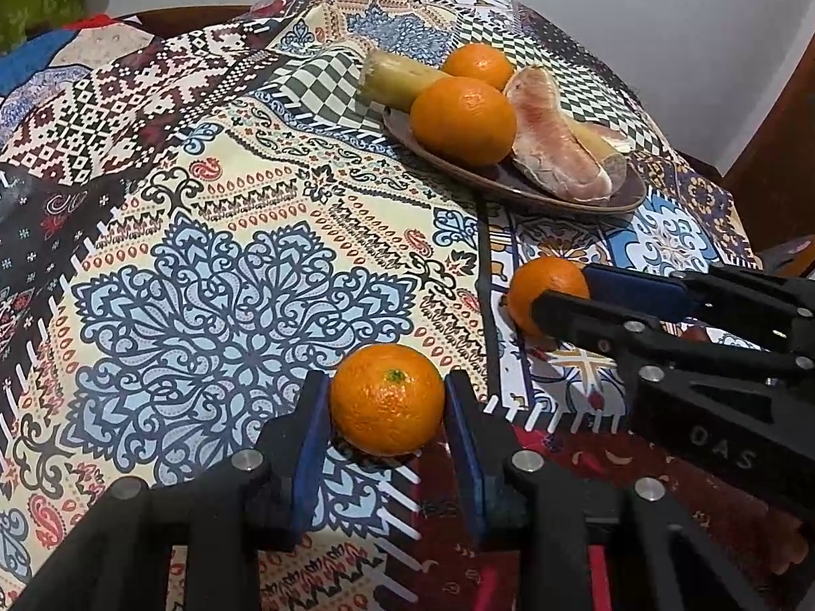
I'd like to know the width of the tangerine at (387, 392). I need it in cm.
around 3.1 cm
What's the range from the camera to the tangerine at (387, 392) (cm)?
around 10.4 cm
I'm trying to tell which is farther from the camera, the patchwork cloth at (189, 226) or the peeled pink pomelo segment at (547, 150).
the peeled pink pomelo segment
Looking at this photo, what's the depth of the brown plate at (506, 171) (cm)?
around 24.9 cm
